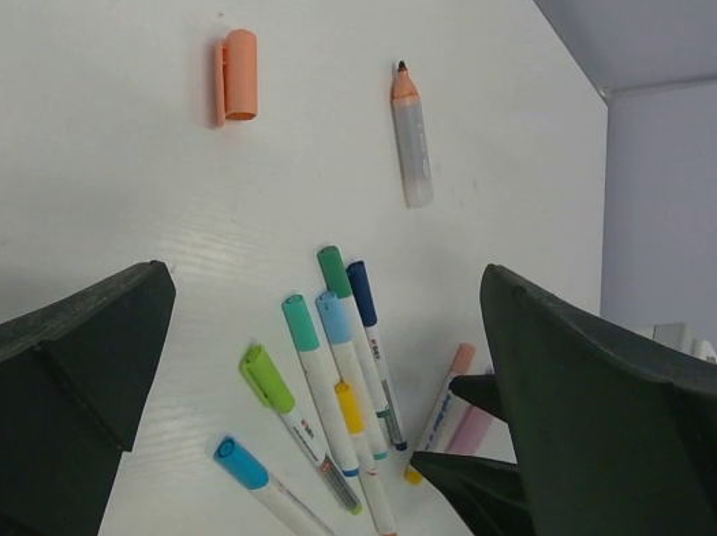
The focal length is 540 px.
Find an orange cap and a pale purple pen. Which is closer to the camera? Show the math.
Orange cap: at (235, 63), depth ≈ 24.5 cm
Pale purple pen: at (475, 422), depth ≈ 45.1 cm
Depths: 24.5 < 45.1
Closer to the camera: orange cap
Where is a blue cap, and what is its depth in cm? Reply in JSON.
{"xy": [232, 456], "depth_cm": 25.3}
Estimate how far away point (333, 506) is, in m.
0.320
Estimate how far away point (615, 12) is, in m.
0.692
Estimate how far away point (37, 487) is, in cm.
8.7
